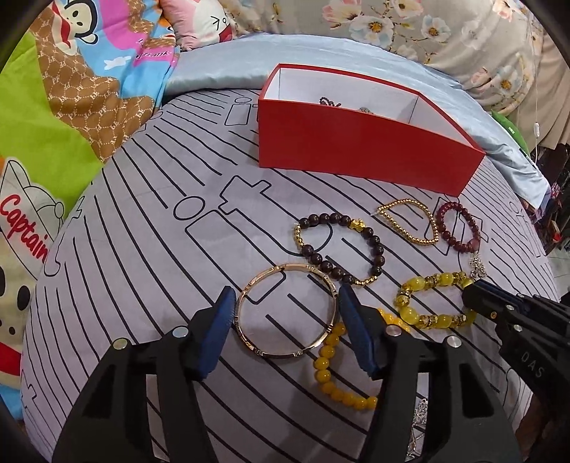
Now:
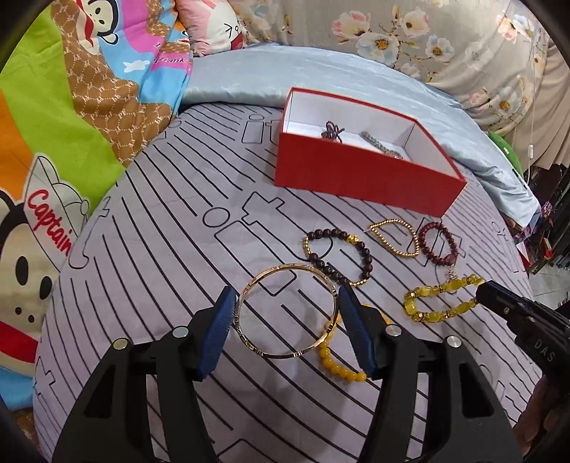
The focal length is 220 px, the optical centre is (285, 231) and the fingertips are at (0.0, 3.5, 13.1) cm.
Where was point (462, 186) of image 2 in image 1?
[480, 158]
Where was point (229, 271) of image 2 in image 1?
[199, 271]
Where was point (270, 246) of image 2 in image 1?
[252, 239]
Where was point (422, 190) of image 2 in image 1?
[436, 163]
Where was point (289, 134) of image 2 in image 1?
[271, 101]
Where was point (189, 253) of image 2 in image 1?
[156, 252]
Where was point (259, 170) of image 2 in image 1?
[242, 151]
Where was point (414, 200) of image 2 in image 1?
[426, 177]
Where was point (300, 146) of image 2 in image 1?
[284, 115]
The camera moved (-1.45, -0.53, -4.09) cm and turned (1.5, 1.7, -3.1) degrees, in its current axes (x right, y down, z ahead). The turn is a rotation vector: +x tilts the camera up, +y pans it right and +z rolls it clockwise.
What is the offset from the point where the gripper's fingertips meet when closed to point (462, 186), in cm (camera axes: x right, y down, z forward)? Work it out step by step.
In image 1: (480, 158)
Lens distortion: too large to triangulate
Depth by eye ≈ 19.5 cm
Right of the camera ≈ 21.3 cm
Down from the camera ≈ -5.4 cm
From the fingertips = (right, down, depth) - fingertips = (21.3, -5.4, 19.5) - (0.0, 3.5, 13.1) = (21.3, -8.9, 6.4) cm
Between the fingers? no
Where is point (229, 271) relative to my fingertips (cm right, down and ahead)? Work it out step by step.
In image 1: (199, 271)
Lens distortion: small
Without the rotation = (199, 271) rotated by (-1.5, -1.7, 3.1) degrees = (189, 273)
Disparity in x = 189 - 229 = -40 px
Pixels from centre = 189 - 285 = -96 px
Depth = (focal length · move right - pixels from centre · move ahead) / disparity = (220 · (-1.45) - (-96) · (-4.09)) / (-40) = (-319 - 392.64) / (-40) = -711.64 / (-40) = 17.8 cm
Right of the camera ≈ -4.7 cm
Down from the camera ≈ 3.4 cm
From the fingertips = (right, down, depth) - fingertips = (-4.7, 3.4, 17.8) - (0.0, 3.5, 13.1) = (-4.7, -0.1, 4.7) cm
Between the fingers? no
